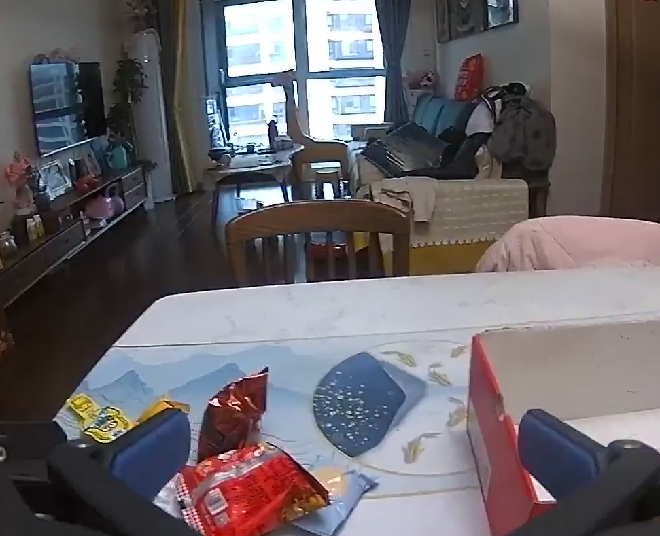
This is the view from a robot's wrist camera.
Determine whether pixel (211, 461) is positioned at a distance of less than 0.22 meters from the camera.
Nope
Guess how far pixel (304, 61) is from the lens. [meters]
4.807 meters
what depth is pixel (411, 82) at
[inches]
184.6 inches
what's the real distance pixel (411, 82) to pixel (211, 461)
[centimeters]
481.7 centimeters
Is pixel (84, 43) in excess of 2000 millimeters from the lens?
Yep
